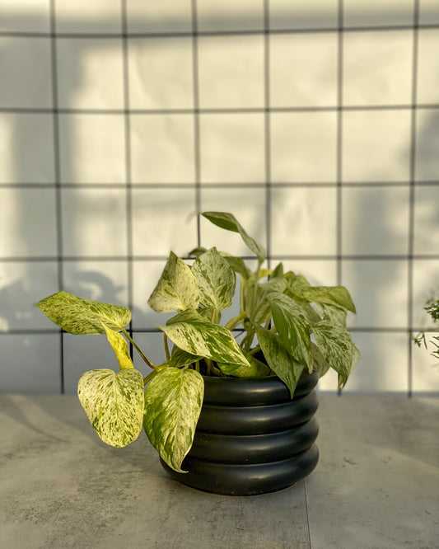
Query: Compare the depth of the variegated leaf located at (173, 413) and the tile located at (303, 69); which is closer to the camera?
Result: I'd say the variegated leaf.
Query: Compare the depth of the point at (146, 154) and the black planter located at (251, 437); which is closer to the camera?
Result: I'd say the black planter located at (251, 437).
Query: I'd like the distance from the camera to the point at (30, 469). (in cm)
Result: The point at (30, 469) sits about 82.9 centimeters away.
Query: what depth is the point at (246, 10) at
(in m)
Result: It's about 1.081 meters away.
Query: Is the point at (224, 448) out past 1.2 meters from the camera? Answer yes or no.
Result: No.
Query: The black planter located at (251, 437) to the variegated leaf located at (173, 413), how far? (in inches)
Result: About 3.5 inches, straight-line.
